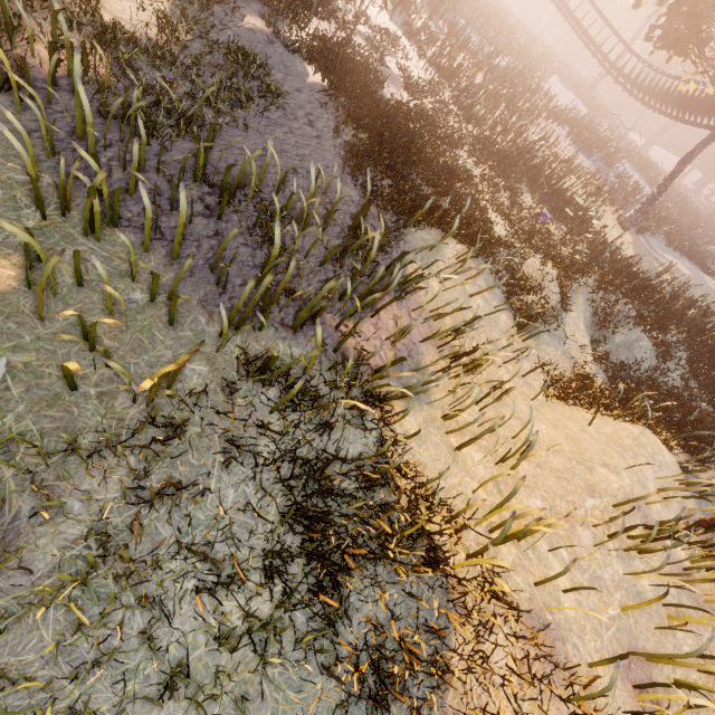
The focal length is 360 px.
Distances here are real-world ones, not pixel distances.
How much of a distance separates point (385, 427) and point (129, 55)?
789 centimetres

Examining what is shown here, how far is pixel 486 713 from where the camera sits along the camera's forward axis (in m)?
4.05

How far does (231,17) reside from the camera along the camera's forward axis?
9.43 meters

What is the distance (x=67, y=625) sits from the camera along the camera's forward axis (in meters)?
2.69

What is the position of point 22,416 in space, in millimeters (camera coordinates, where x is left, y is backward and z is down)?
(3025, -3232, 530)

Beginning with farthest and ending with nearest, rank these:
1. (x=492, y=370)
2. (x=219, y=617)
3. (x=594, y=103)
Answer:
(x=594, y=103) → (x=492, y=370) → (x=219, y=617)

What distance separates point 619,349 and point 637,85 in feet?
96.6

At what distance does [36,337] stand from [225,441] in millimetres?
2134

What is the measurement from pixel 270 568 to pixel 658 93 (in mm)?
39432

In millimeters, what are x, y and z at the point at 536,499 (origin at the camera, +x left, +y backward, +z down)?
(-3297, -6574, 2619)

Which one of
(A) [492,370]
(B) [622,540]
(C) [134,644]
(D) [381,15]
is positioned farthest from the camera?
(D) [381,15]

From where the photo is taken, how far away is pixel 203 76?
25.0ft

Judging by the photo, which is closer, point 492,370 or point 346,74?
point 492,370

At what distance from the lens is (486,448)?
716cm

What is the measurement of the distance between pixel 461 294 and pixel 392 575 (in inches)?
284

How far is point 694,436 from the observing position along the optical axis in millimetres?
12094

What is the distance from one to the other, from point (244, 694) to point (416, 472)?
3.14 metres

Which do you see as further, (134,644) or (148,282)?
(148,282)

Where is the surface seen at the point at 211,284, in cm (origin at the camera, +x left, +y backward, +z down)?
(205, -503, -103)

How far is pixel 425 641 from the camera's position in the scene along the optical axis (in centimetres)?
429

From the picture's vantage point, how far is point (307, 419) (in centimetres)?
480

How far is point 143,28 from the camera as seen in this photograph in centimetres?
727

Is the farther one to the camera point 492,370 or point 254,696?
point 492,370
